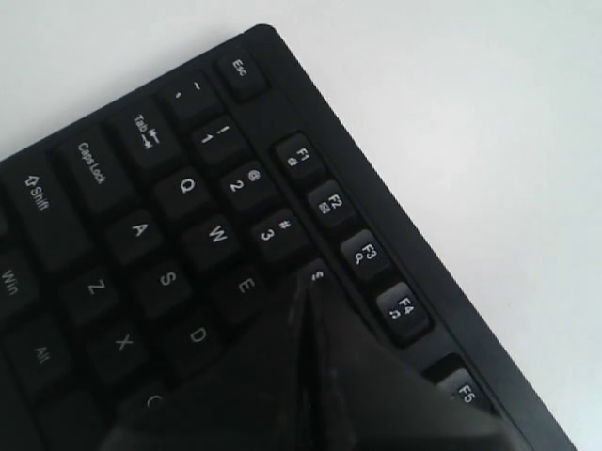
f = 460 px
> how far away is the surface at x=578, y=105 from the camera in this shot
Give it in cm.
18.2 cm.
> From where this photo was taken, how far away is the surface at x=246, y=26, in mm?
188 mm.
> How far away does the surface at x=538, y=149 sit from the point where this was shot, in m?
0.176 m.
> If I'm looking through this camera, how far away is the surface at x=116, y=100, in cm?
16.1 cm.
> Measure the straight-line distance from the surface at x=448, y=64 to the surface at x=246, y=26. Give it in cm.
8.2 cm.
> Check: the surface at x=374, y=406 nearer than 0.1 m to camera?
Yes.
